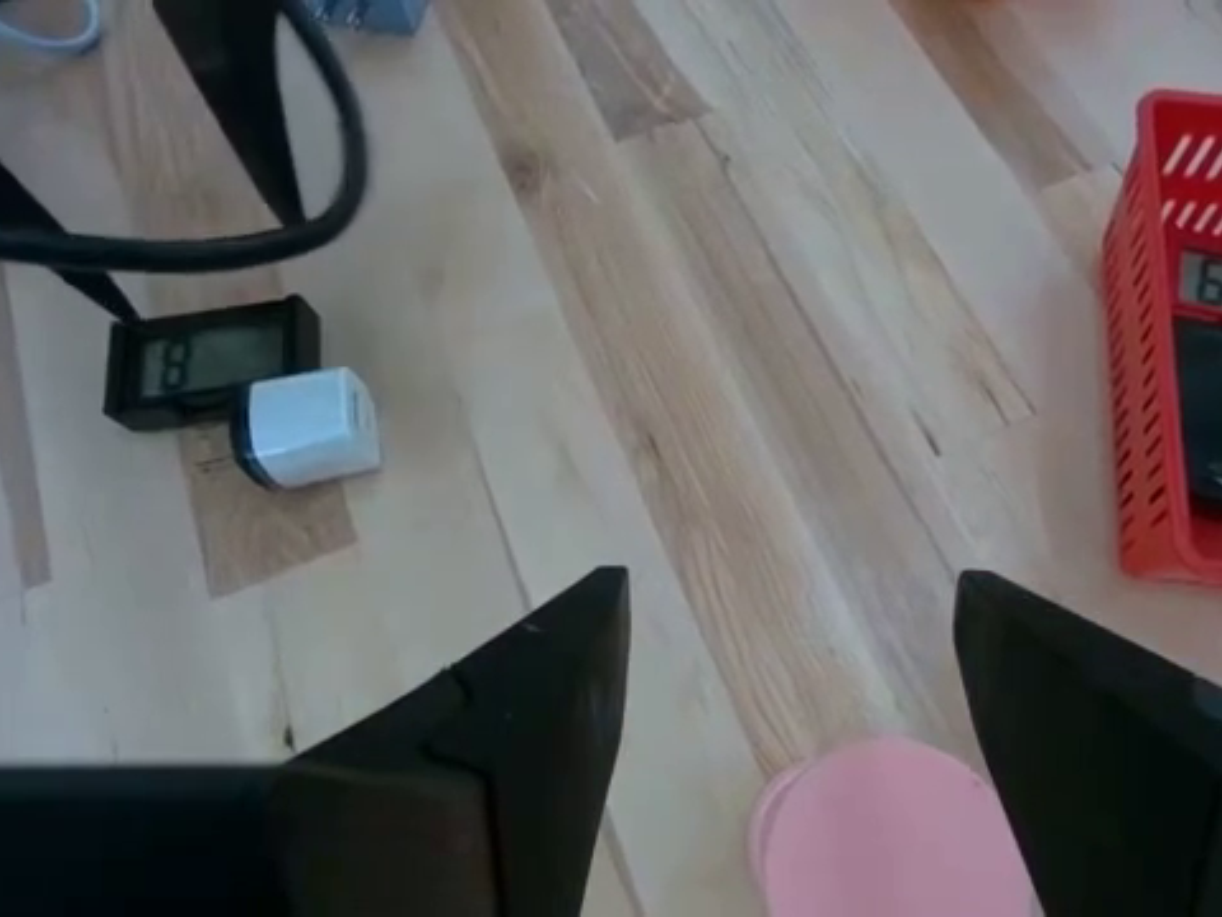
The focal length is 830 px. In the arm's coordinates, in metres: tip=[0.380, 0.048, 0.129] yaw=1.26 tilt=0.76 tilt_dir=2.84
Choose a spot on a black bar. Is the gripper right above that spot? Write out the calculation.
Black bar: at (1218, 431)
Spot straight below the gripper: (758, 717)
Gap right in the picture ≈ 0.142 m
Gap up in the picture ≈ 0.082 m
Picture right, in the arm's axes = (cos(yaw), sin(yaw)) = (cos(1.26), sin(1.26)) = (0.306, 0.952)
Picture up, in the arm's axes = (-sin(yaw), cos(yaw)) = (-0.952, 0.306)
Move = gap right × picture right + gap up × picture up = 0.142 × (0.306, 0.952) + 0.082 × (-0.952, 0.306) = (-0.035, 0.160) m
Goal = tip + move = (0.380, 0.048) + (-0.035, 0.160) = (0.345, 0.208) m
Length of the move = √((-0.035)² + 0.160²) = 0.164 m
Lined up (within 0.02 m)? 0.164 ≥ 0.02, so no
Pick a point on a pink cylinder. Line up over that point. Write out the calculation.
Pink cylinder: at (899, 834)
Spot straight below the gripper: (758, 717)
Gap right in the picture ≈ 0.020 m
Gap up in the picture ≈ -0.029 m
Picture right, in the arm's axes = (cos(yaw), sin(yaw)) = (cos(1.26), sin(1.26)) = (0.306, 0.952)
Picture up, in the arm's axes = (-sin(yaw), cos(yaw)) = (-0.952, 0.306)
Move = gap right × picture right + gap up × picture up = 0.020 × (0.306, 0.952) + (-0.029) × (-0.952, 0.306) = (0.034, 0.010) m
Goal = tip + move = (0.380, 0.048) + (0.034, 0.010) = (0.414, 0.058) m
Length of the move = √(0.034² + 0.010²) = 0.035 m
Lined up before the move (within 0.02 m)? 0.035 ≥ 0.02, so no
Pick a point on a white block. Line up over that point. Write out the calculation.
White block: at (311, 424)
Spot straight below the gripper: (758, 717)
Gap right in the picture ≈ -0.132 m
Gap up in the picture ≈ 0.080 m
Picture right, in the arm's axes = (cos(yaw), sin(yaw)) = (cos(1.26), sin(1.26)) = (0.306, 0.952)
Picture up, in the arm's axes = (-sin(yaw), cos(yaw)) = (-0.952, 0.306)
Move = gap right × picture right + gap up × picture up = -0.132 × (0.306, 0.952) + 0.080 × (-0.952, 0.306) = (-0.117, -0.101) m
Goal = tip + move = (0.380, 0.048) + (-0.117, -0.101) = (0.263, -0.053) m
Length of the move = √((-0.117)² + (-0.101)²) = 0.155 m
Lined up before the move (within 0.02 m)? 0.155 ≥ 0.02, so no
